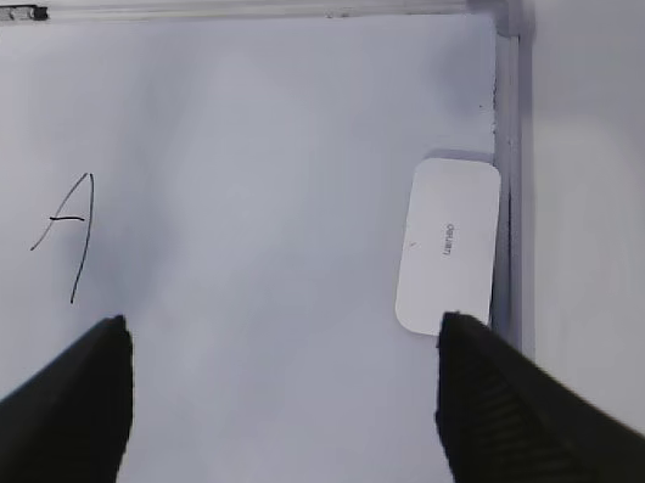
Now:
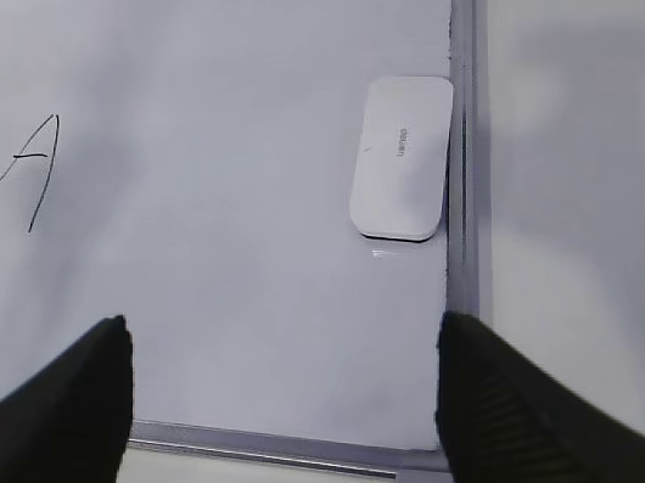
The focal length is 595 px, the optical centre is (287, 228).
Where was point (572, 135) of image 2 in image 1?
[618, 225]
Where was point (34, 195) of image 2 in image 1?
[73, 262]
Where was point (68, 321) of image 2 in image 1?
hidden
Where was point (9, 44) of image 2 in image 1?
[35, 88]
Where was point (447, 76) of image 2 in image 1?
[492, 154]
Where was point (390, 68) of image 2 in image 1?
[431, 139]
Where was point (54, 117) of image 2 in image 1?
[88, 176]
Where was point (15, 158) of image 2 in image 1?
[51, 220]
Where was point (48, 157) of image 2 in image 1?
[84, 221]
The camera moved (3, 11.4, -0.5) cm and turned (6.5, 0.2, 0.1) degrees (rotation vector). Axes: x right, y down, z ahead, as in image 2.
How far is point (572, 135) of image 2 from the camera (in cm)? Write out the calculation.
In image 1: (618, 225)
Lens distortion: small
Corrected for the turn = (618, 225) rotated by (-6.5, -0.2, -0.1) degrees = (617, 292)
Parallax in y = 292 - 135 = 157 px
Pixels from centre = 292 - 228 = 64 px
Depth = (focal length × move down - pixels from centre × move ahead) / parallax = (595 × 11.4 - 64 × (-0.5)) / 157 = (6783 - (-32)) / 157 = 6815 / 157 = 43.4 cm
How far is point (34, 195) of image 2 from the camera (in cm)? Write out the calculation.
In image 1: (73, 262)
Lens distortion: small
Corrected for the turn = (73, 262) rotated by (-6.5, -0.2, -0.1) degrees = (68, 331)
Parallax in y = 331 - 195 = 136 px
Pixels from centre = 331 - 228 = 103 px
Depth = (focal length × move down - pixels from centre × move ahead) / parallax = (595 × 11.4 - 103 × (-0.5)) / 136 = (6783 - (-51.5)) / 136 = 6834.5 / 136 = 50.3 cm
